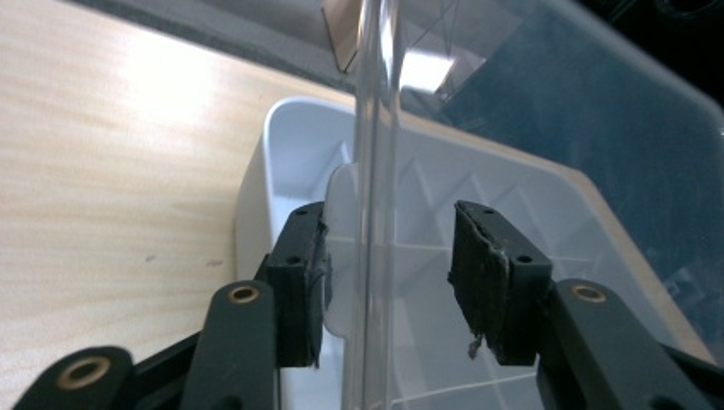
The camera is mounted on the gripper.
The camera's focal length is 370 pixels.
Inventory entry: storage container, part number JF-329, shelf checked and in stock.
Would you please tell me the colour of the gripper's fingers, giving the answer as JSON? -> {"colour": "black"}
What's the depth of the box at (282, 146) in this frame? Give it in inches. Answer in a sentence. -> The estimated depth of the box at (282, 146) from the camera is 8.9in.
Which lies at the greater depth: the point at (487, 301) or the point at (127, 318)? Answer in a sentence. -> In this photo, of the point at (487, 301) and the point at (127, 318), the more distant one is the point at (127, 318).
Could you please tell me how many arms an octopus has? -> An octopus has eight arms.
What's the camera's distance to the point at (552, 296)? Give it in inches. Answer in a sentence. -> Along the camera's viewing axis, the point at (552, 296) is 2.7in out.
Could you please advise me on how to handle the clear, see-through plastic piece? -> Hold it gently and avoid squeezing or bending it, as clear plastic can scratch or crack.
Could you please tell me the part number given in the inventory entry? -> Part number JF-329.
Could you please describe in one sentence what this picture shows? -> A black two-fingered gripper is held open over a pale plastic container with a clear, shiny edge in front of it, on a light wood-grain surface.
